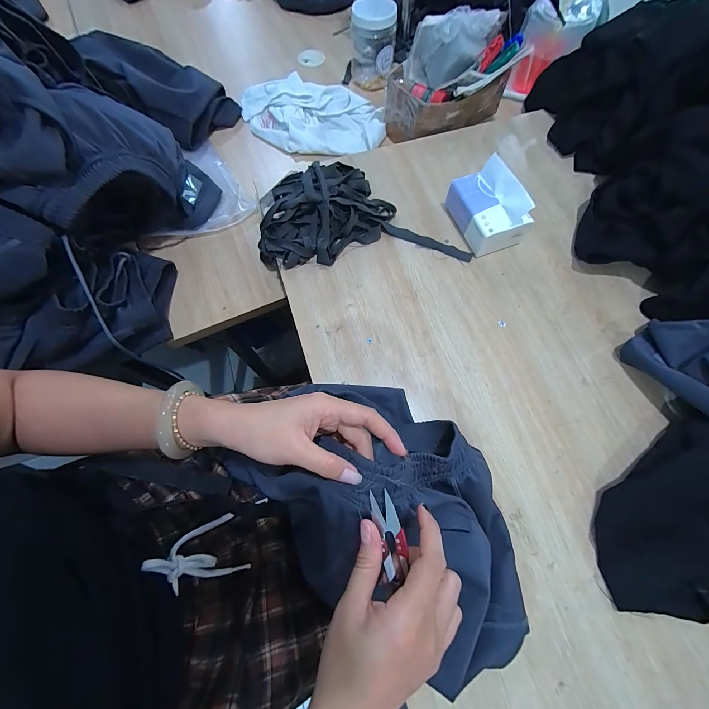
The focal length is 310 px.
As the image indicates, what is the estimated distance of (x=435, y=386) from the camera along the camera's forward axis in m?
0.445

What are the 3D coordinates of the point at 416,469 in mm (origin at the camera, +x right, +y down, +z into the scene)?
(61, 114, 309)

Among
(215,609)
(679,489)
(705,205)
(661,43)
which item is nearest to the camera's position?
(215,609)

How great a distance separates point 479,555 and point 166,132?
0.758 meters

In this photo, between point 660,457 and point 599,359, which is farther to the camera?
point 599,359

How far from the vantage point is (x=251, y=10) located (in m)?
0.822

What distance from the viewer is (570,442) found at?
42.3cm

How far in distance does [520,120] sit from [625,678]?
2.879 feet

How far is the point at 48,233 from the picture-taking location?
0.385 meters

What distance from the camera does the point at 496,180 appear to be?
47.2 centimetres

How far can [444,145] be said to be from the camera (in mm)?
599

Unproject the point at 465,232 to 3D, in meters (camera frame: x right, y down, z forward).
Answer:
(0.182, -0.199, 0.511)

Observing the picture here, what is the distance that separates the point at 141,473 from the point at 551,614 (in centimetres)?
49.5

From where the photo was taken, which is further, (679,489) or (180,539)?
(679,489)

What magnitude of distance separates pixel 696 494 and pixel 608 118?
1.962ft

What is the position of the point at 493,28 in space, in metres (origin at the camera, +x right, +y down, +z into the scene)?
(0.250, -0.585, 0.562)

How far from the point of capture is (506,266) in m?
0.513

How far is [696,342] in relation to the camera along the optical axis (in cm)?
42.6

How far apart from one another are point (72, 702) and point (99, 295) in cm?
42.2

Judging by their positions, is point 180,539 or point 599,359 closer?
point 180,539

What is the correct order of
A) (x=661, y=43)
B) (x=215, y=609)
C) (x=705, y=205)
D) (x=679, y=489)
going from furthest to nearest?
(x=661, y=43) > (x=705, y=205) > (x=679, y=489) > (x=215, y=609)

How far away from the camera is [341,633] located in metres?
0.212

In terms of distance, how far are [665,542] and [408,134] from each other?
73.7cm
